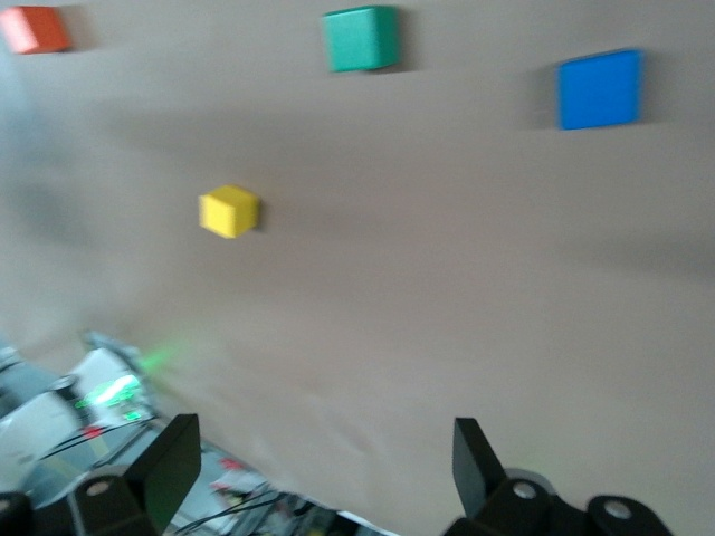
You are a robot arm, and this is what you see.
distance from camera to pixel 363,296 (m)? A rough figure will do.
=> approximately 0.57 meters
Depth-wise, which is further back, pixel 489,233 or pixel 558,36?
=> pixel 489,233
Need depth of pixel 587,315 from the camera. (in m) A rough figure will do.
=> approximately 0.45 meters
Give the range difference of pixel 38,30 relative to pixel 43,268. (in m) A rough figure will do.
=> approximately -0.39 meters
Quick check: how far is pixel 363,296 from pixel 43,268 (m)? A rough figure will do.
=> approximately 0.84 meters
